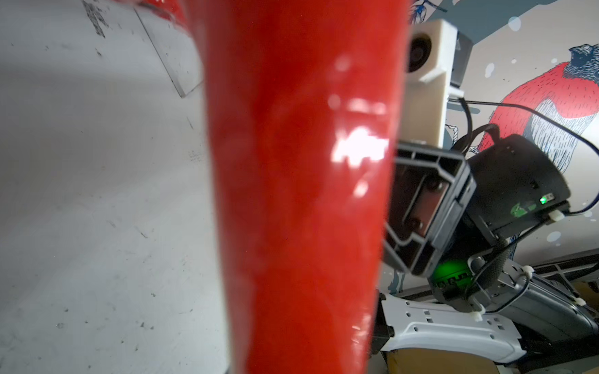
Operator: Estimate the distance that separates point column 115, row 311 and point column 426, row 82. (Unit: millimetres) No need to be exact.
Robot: 298 mm.
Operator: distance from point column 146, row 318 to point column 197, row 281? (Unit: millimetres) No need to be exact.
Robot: 66 mm.
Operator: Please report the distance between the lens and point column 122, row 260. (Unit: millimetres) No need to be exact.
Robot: 213 mm.
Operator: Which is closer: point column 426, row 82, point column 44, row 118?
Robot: Point column 426, row 82.
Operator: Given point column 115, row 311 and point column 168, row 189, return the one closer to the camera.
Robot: Point column 115, row 311.
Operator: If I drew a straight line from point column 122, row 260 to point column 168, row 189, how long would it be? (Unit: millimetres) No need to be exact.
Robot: 96 mm.
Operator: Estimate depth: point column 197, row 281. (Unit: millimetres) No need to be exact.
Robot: 275 mm.
